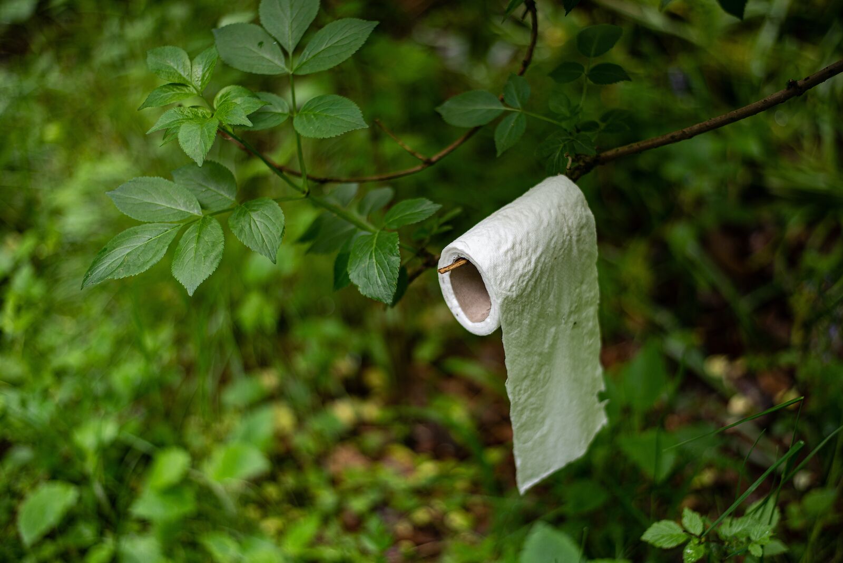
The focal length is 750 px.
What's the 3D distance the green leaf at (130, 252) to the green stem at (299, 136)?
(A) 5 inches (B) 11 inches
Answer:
(A) 5 inches
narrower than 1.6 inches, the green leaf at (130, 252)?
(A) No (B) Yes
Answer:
(B) Yes
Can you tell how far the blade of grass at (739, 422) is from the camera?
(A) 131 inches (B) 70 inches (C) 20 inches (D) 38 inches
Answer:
(C) 20 inches
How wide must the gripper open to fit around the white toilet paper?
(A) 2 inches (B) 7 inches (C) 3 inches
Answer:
(C) 3 inches
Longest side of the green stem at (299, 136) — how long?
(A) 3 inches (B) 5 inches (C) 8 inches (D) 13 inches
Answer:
(A) 3 inches
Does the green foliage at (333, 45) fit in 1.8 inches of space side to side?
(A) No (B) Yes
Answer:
(B) Yes
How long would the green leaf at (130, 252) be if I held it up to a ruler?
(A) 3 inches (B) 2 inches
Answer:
(A) 3 inches
